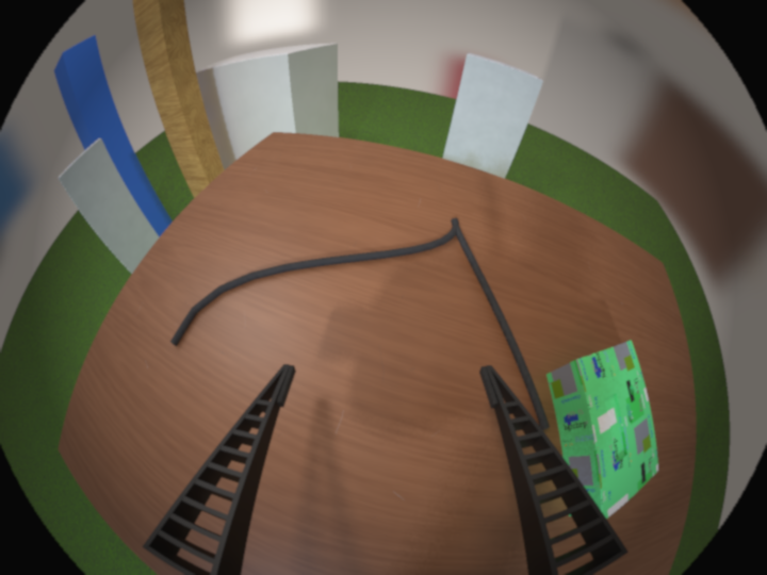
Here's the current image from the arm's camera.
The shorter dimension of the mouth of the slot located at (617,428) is 1.6cm.
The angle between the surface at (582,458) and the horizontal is 90°.
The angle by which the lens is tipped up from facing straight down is 32°.
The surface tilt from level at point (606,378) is 0°.
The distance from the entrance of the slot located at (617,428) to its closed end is 0.3cm.
